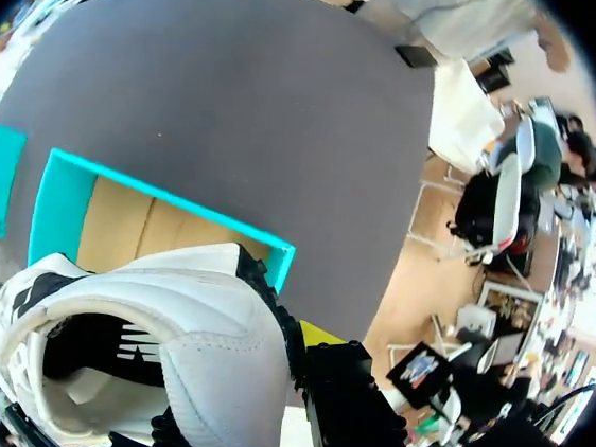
What's the depth of the spot at pixel <157, 228> in this frame?
(a) 6.6 cm
(b) 67.7 cm
(c) 31.2 cm
(d) 14.4 cm
(c) 31.2 cm
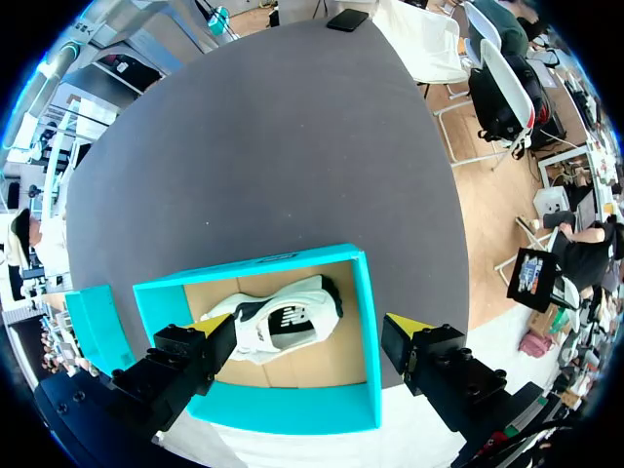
What's the depth of the spot at pixel <160, 171> in this frame?
(a) 83.6 cm
(b) 39.2 cm
(b) 39.2 cm
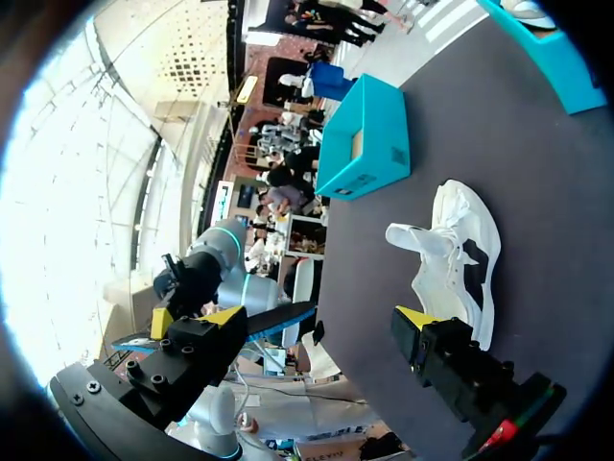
What's the depth of the spot at pixel <175, 302> in this frame?
(a) 35.4 cm
(b) 19.9 cm
(c) 63.1 cm
(b) 19.9 cm
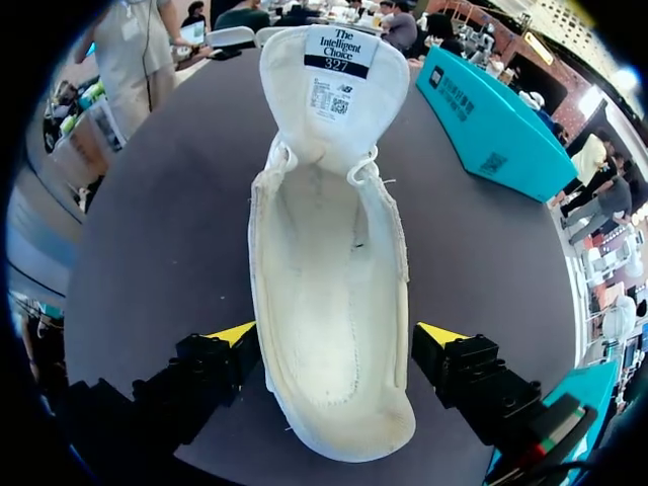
What's the depth of the spot at pixel <427, 92> in this frame?
(a) 37.5 cm
(b) 18.7 cm
(a) 37.5 cm
